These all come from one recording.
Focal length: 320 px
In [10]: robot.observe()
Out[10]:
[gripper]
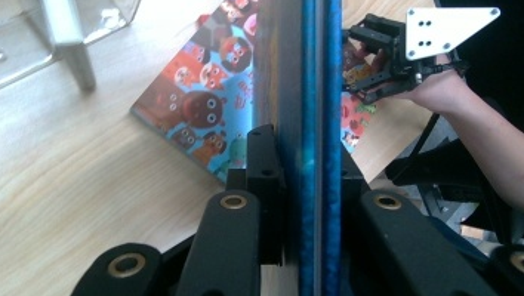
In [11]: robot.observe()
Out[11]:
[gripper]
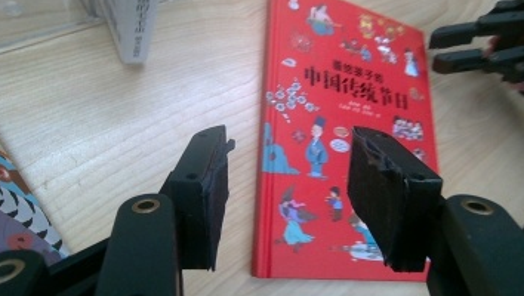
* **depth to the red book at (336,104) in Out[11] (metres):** 0.266
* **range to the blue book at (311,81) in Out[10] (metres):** 0.069
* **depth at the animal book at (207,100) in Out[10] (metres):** 0.350
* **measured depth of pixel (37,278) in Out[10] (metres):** 0.289
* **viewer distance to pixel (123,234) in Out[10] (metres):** 0.324
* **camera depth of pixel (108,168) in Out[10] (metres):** 0.319
